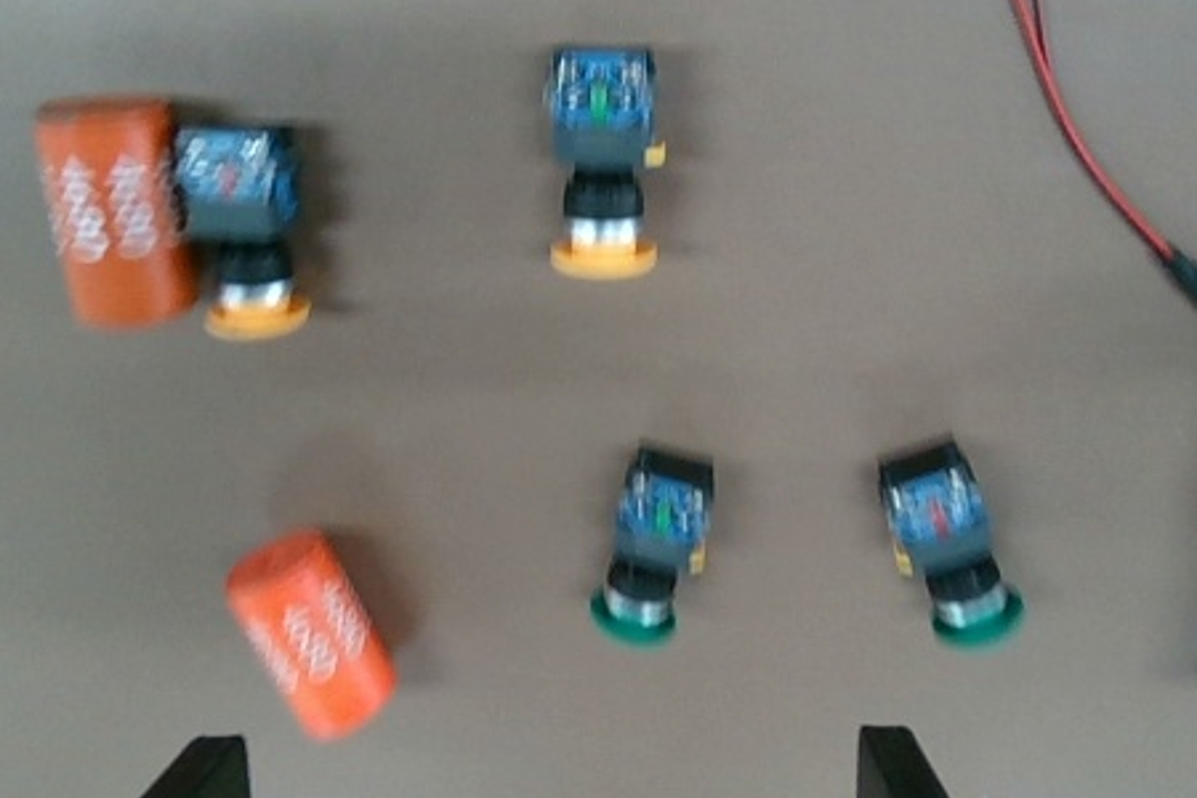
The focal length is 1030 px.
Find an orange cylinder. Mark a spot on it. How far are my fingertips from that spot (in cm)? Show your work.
Where the fingertips would meet: at (560, 755), depth ~ 16.4 cm
Orange cylinder: at (105, 147), depth ~ 36.4 cm
Ahead = object depth - fingertip depth = 36.4 - 16.4 = 20.0 cm
Right of the fingertips ~ -17.5 cm
Down from the fingertips ~ -14.0 cm
Total distance = sqrt(ahead**2 + right**2 + down**2) = sqrt(20.0**2 + (-17.5)**2 + (-14.0)**2) = 30.0 cm
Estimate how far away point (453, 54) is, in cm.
37.5
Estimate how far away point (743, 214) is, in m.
0.386
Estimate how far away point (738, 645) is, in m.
0.466
